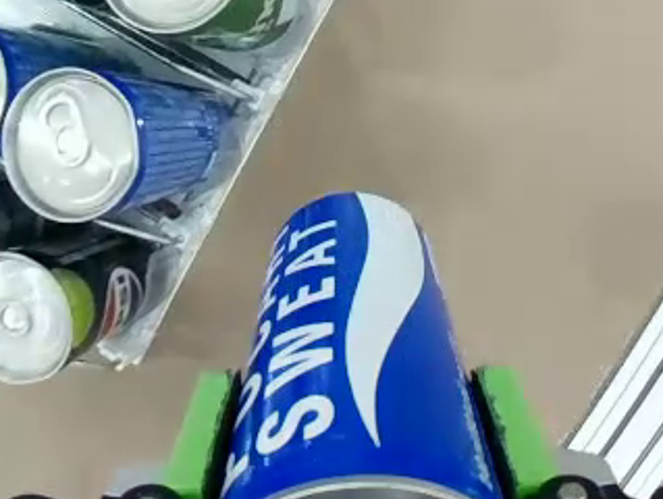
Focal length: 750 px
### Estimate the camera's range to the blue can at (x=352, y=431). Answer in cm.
That's 11 centimeters.

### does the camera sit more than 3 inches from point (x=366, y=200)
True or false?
True

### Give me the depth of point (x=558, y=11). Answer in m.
The camera is 0.34 meters from point (x=558, y=11).

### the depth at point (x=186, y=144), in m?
Its depth is about 0.29 meters.

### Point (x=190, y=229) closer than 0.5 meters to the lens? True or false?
True

